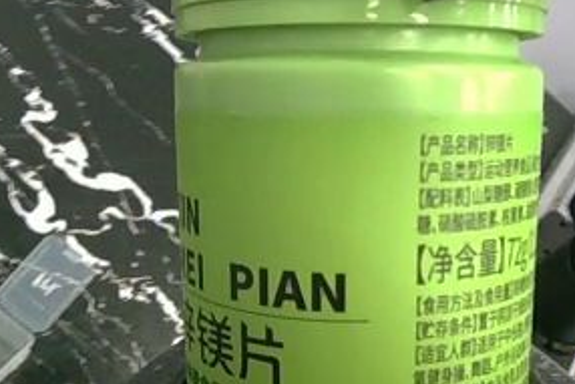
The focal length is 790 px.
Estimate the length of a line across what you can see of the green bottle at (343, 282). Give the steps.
Real size ≈ 4.5 cm
Endpoints: (185, 282), (533, 282)
Size in pixels = 533 − 185 = 348 px
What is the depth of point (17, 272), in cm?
35.6
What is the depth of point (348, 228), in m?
0.09
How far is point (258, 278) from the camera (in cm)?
9.0
